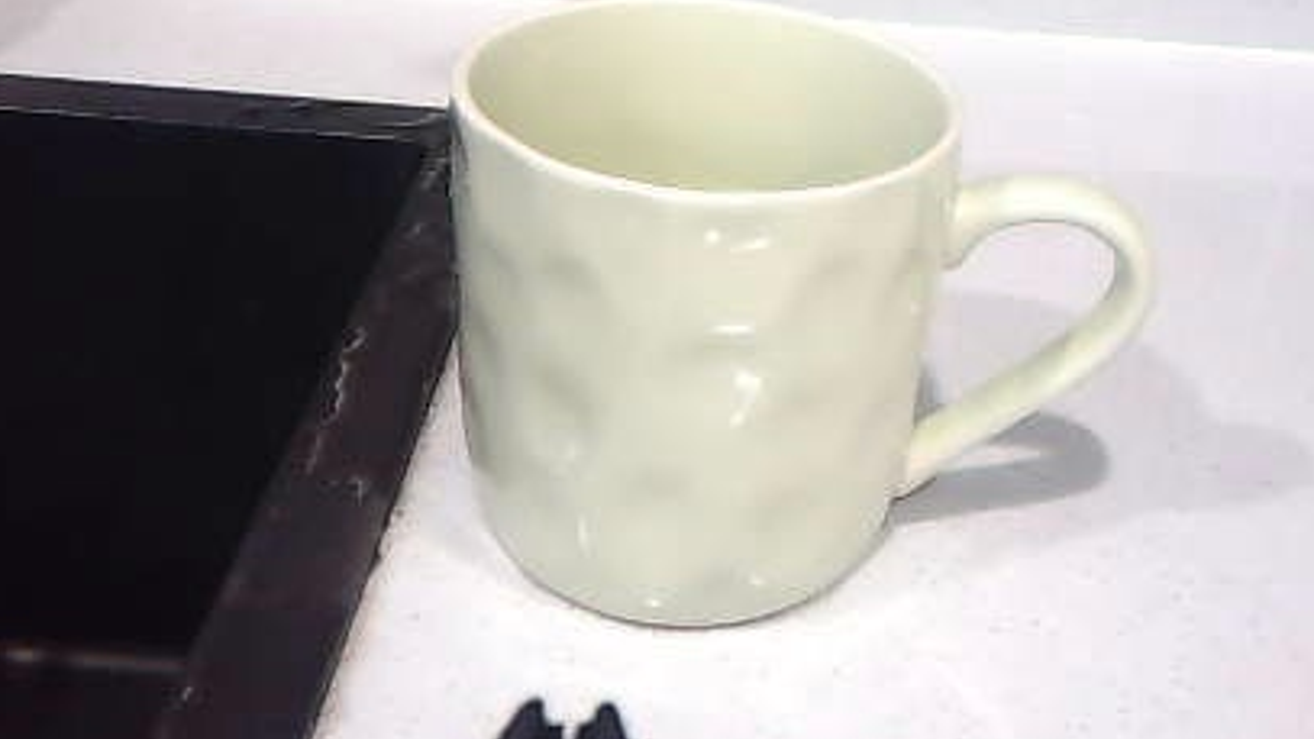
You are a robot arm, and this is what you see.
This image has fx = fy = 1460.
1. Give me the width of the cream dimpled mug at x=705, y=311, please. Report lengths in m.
About 0.12 m.
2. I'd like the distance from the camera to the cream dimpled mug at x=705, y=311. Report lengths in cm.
About 24 cm.
